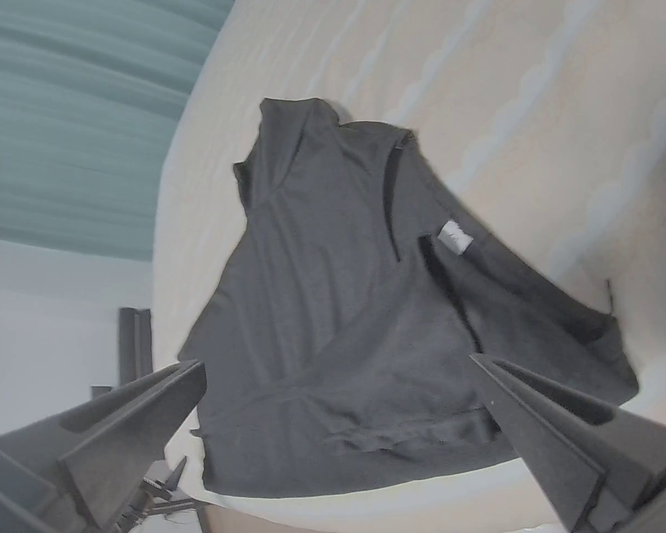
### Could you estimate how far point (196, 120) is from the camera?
I'd estimate 33.0 in.

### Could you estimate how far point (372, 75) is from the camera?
I'd estimate 8.7 in.

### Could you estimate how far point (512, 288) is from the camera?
I'd estimate 5.4 in.

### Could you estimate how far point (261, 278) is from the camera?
I'd estimate 13.1 in.

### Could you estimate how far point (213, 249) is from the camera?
I'd estimate 19.6 in.

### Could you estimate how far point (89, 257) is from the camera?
I'd estimate 80.4 in.

